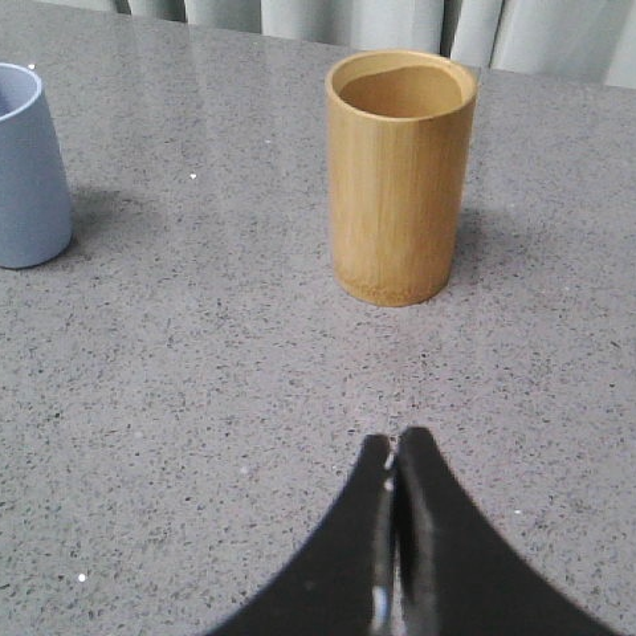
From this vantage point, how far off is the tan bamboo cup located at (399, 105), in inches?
Roughly 15.2 in.
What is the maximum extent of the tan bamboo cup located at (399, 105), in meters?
0.148 m.
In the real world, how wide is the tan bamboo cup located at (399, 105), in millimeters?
Just about 75 mm.
